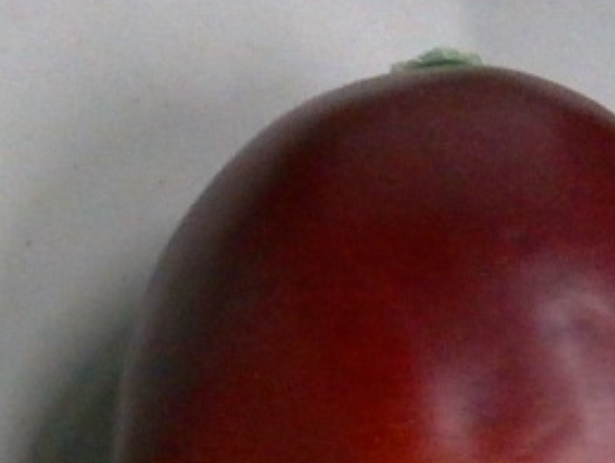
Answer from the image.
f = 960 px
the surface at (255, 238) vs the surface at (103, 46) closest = The surface at (255, 238).
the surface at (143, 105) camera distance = 12.6 centimeters.
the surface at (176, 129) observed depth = 12.5 centimeters.
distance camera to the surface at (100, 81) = 12.6 centimeters.
